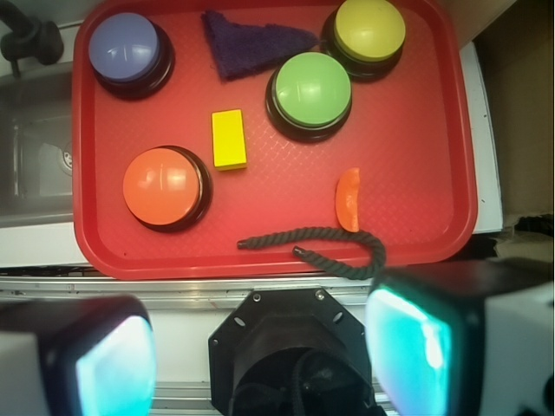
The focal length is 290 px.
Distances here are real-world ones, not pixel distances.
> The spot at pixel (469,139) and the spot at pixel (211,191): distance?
26.5 centimetres
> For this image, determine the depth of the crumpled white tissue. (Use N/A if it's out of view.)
N/A
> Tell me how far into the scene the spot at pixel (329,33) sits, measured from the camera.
26.8 centimetres
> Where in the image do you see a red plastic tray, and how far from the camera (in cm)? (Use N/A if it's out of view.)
(259,255), 27.8 centimetres
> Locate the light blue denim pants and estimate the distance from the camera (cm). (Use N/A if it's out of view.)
N/A
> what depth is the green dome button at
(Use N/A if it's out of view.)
25.3 centimetres
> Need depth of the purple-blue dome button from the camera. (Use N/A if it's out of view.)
26.1 centimetres
